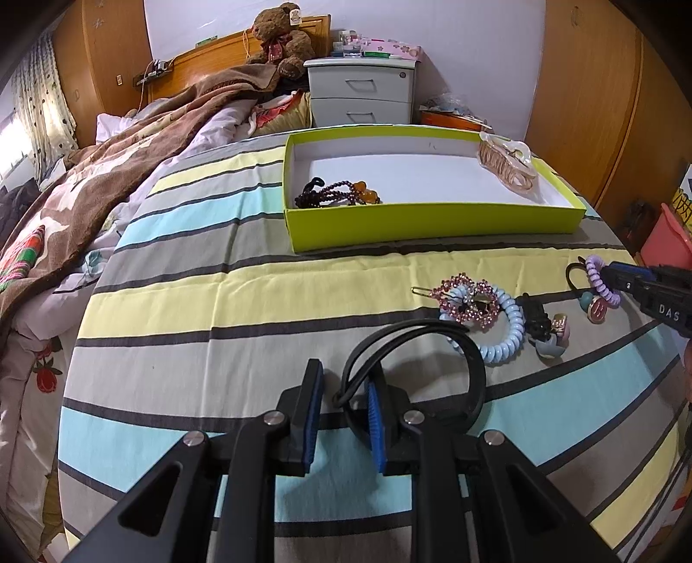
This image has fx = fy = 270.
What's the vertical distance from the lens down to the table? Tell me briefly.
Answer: It's 12.4 centimetres up.
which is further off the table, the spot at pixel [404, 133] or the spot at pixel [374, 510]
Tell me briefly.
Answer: It's the spot at pixel [404, 133].
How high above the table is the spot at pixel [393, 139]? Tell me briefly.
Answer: It's 1.8 centimetres up.
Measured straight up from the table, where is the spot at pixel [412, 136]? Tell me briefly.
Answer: It's 2.1 centimetres up.
